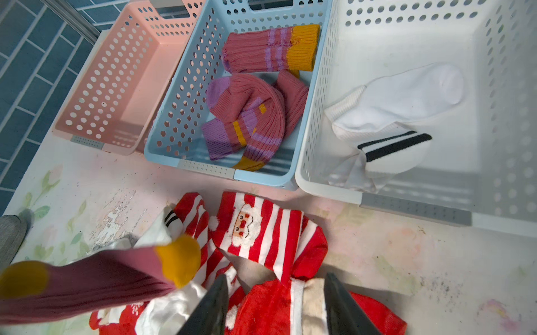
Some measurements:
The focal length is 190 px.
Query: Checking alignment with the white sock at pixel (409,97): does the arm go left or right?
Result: right
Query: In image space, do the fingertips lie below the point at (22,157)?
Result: yes
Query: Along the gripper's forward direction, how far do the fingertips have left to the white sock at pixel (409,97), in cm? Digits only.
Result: 22
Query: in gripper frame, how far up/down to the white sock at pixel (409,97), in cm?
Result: up 6
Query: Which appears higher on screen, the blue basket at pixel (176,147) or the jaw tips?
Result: the blue basket at pixel (176,147)
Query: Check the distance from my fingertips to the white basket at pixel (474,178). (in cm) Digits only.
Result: 28
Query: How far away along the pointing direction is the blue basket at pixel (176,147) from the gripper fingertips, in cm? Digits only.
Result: 22
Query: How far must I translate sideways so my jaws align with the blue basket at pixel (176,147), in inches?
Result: left 6
